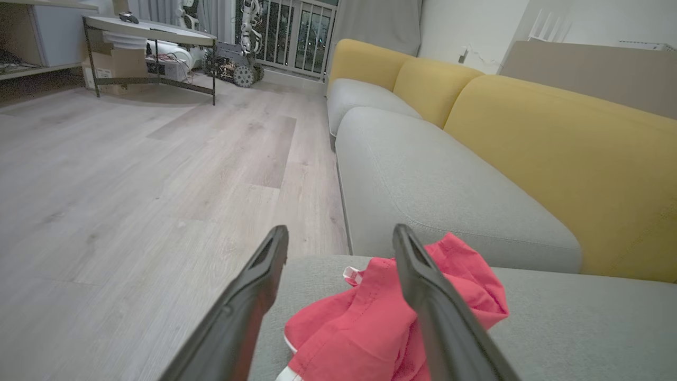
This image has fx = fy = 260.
* **true distance the surface at [158, 281] to the surface at [213, 193]:** 0.46 m
* **the surface at [172, 23] to the surface at [409, 75] dist:** 2.56 m
* **the surface at [225, 177] z-depth:** 1.23 m
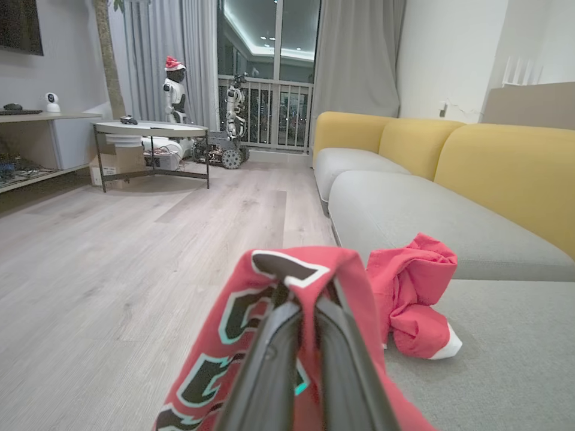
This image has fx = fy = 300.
* **true distance the surface at [79, 267] to the surface at [123, 199]:** 0.97 m
* **the surface at [238, 188] to the surface at [255, 49] dist:** 2.42 m
* **the surface at [255, 49] z-depth:** 4.00 m
